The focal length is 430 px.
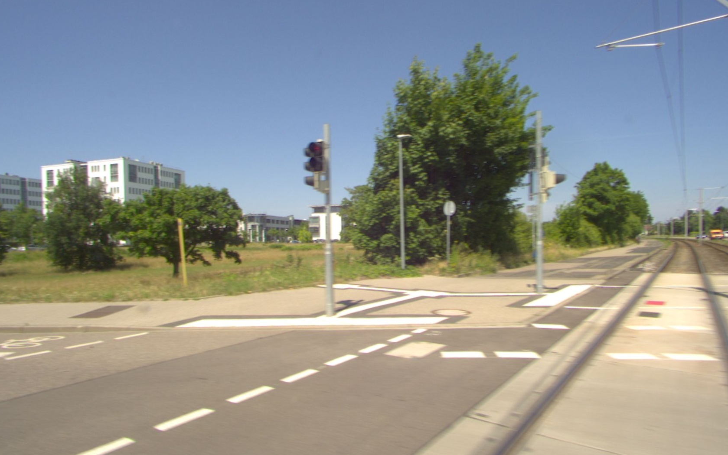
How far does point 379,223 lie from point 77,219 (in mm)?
50247

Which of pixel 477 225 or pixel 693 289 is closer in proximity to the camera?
pixel 693 289

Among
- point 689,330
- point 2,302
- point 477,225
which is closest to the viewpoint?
point 689,330

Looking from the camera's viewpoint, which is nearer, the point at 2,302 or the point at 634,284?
the point at 2,302

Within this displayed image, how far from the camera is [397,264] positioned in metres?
17.3

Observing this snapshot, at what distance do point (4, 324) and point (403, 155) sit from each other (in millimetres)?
14294

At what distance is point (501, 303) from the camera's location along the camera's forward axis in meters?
9.42

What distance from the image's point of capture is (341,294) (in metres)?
11.1

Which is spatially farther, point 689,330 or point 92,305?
point 92,305

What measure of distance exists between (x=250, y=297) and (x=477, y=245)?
49.3 ft

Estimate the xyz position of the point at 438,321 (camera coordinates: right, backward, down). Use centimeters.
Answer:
(134, -764, 163)

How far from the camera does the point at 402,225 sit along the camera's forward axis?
1713 cm

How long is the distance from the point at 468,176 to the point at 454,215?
7.61ft

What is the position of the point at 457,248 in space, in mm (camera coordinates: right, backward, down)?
(4472, -20434, 944)

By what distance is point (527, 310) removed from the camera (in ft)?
28.1

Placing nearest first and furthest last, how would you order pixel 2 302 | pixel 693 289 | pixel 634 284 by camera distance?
pixel 2 302
pixel 693 289
pixel 634 284

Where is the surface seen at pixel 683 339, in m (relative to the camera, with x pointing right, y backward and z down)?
(4.76, -6.34, 1.59)

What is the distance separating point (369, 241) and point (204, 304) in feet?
32.9

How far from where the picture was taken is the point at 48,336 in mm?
7042

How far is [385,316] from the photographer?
8.09 metres

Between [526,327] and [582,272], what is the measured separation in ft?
43.6

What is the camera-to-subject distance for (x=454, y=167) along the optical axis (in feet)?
63.7

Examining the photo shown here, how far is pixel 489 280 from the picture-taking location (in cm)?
1543
